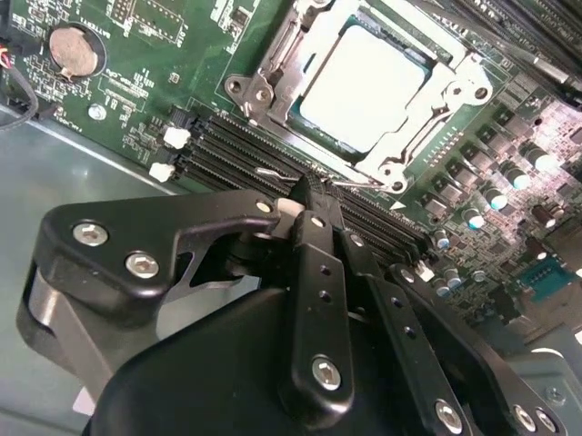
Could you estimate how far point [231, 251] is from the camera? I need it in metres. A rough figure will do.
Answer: Around 0.11 m.
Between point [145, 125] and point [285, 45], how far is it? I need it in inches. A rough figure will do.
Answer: Around 3 in.
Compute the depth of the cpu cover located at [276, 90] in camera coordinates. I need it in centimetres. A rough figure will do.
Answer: Around 16 cm.
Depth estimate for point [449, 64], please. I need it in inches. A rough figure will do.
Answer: Around 6 in.
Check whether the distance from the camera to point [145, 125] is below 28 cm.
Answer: Yes.
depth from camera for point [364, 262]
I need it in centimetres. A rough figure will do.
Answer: Around 11 cm.
